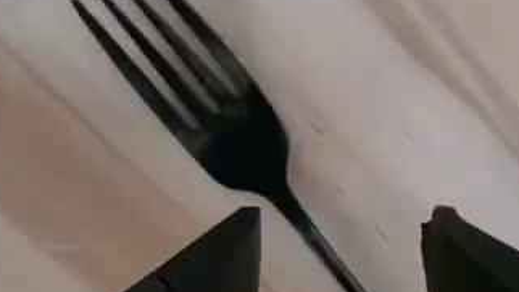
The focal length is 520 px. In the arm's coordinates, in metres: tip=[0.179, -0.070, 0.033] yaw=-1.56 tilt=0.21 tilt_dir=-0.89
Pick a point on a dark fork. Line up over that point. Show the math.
Dark fork: at (226, 128)
Spot straight below the gripper: (302, 172)
Error right in the image ≈ -0.022 m
Error up in the image ≈ 0.013 m
Image right, in the arm's axes = (cos(yaw), sin(yaw)) = (cos(-1.56), sin(-1.56)) = (0.011, -1.000)
Image up, in the arm's axes = (-sin(yaw), cos(yaw)) = (1.000, 0.011)
Move = error right * image right + error up * image up = -0.022 * (0.011, -1.000) + 0.013 * (1.000, 0.011) = (0.013, 0.022) m
New position = tip + move = (0.179, -0.070) + (0.013, 0.022) = (0.192, -0.048) m
Distance to move = sqrt(0.013^2 + 0.022^2) = 0.026 m
Lined up before moving (within 0.02 m)? 0.026 >= 0.02, so no
